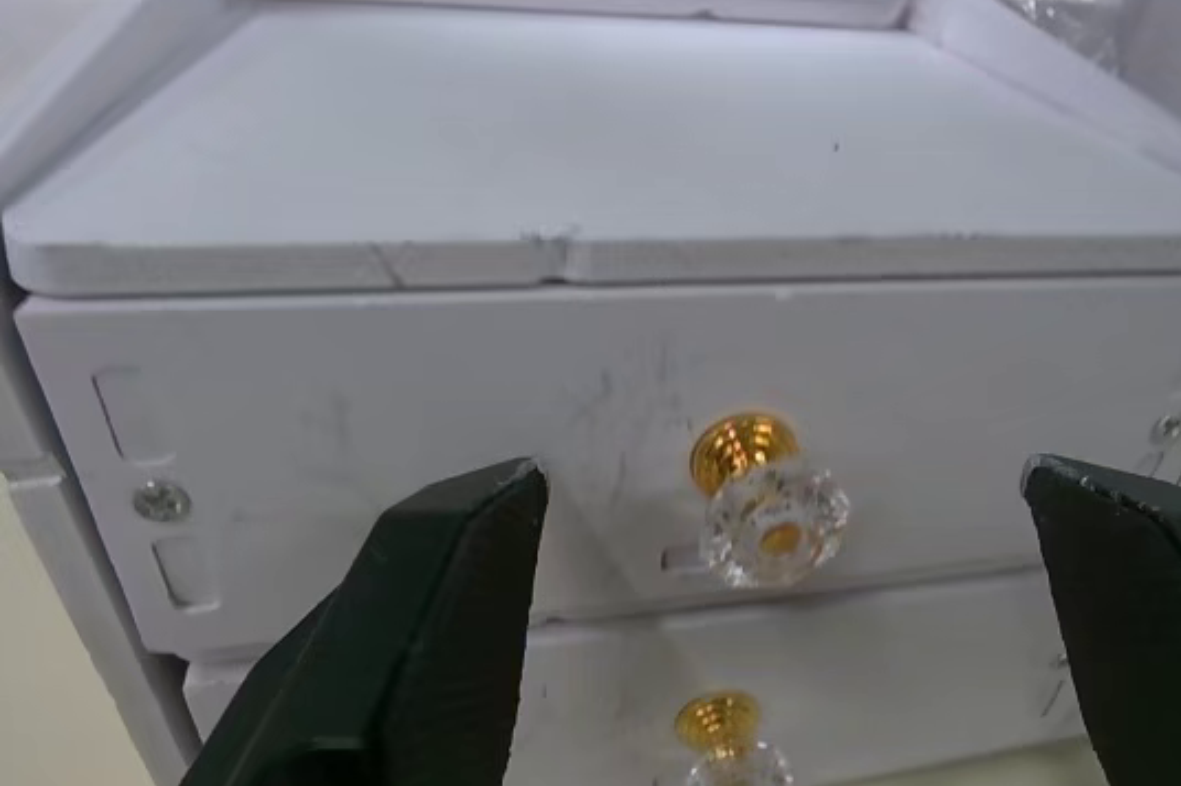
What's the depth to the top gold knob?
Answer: 10.7 centimeters
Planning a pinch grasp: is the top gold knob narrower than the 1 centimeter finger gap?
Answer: no
